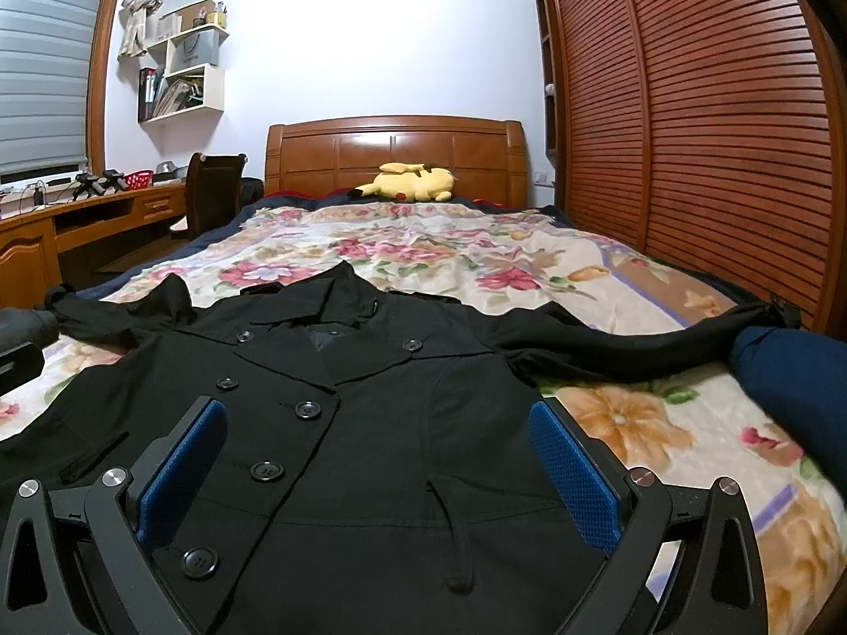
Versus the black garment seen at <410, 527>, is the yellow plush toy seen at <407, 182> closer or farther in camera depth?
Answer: farther
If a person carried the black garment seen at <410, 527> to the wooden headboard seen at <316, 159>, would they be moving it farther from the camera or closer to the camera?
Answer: farther
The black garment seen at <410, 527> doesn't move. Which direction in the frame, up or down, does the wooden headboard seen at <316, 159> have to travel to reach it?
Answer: down
